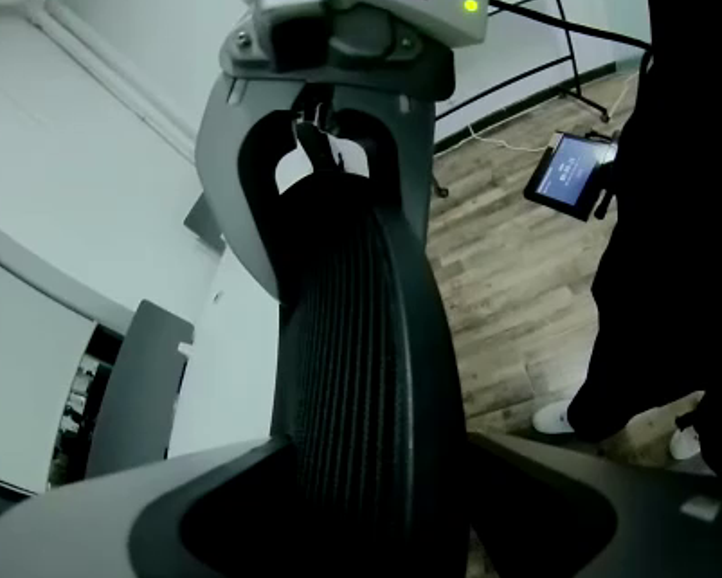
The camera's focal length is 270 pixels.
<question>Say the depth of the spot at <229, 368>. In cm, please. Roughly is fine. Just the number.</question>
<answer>75</answer>
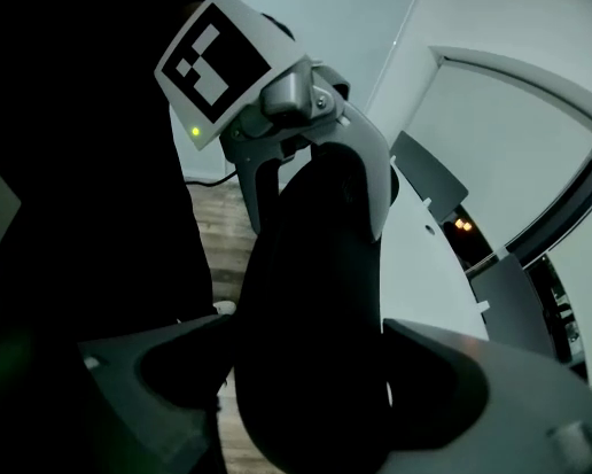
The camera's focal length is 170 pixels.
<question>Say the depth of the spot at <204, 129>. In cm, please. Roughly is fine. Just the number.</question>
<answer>11</answer>
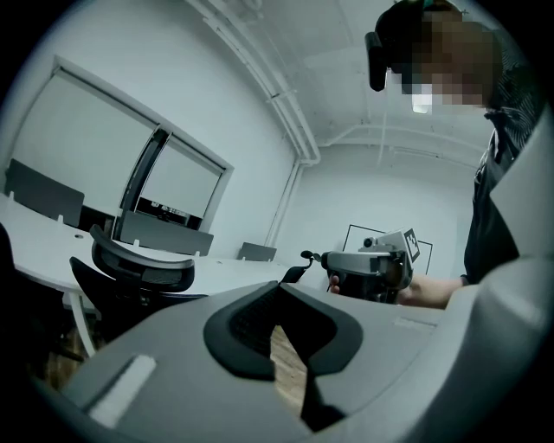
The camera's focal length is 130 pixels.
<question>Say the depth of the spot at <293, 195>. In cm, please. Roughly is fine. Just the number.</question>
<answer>247</answer>
